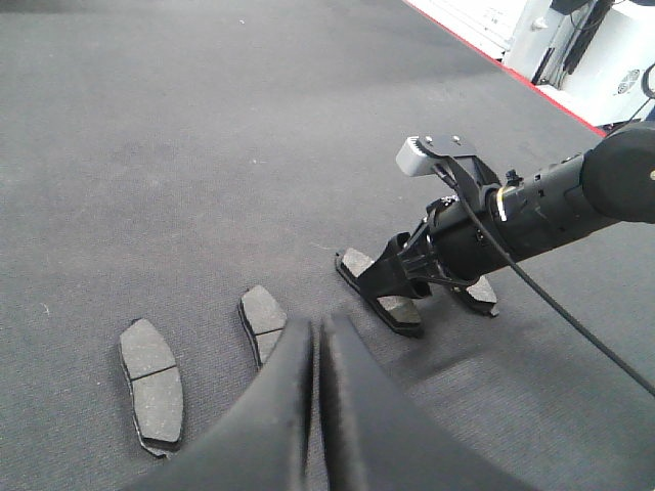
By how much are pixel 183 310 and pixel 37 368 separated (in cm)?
11.1

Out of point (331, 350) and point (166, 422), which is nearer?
point (331, 350)

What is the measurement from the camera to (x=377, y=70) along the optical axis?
867mm

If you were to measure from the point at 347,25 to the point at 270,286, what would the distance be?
2.318ft

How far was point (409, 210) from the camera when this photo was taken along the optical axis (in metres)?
0.59

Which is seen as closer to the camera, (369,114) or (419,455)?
(419,455)

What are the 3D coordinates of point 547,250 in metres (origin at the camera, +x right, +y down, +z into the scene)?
(0.162, 0.018, 0.354)

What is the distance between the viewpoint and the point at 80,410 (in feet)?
1.14

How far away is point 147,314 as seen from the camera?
412mm

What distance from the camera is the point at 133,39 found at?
0.77m

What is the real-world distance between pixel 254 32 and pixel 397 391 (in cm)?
88.0

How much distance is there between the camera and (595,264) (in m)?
0.58

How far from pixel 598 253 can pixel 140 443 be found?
1.748 feet

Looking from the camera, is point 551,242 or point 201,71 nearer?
point 551,242

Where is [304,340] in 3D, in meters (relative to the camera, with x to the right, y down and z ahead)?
(-0.002, 0.025, 0.110)

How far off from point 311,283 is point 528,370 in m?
0.21

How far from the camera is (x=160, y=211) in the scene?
0.50 metres

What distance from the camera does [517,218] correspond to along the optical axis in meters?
0.35

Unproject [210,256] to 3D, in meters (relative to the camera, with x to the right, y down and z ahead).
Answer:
(-0.098, 0.030, 0.471)

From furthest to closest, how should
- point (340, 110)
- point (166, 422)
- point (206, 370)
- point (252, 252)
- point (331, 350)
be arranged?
point (340, 110), point (252, 252), point (206, 370), point (166, 422), point (331, 350)

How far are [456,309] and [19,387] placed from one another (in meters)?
0.37

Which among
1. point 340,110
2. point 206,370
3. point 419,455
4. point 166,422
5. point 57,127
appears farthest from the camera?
point 340,110

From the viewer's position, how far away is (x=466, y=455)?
0.07m
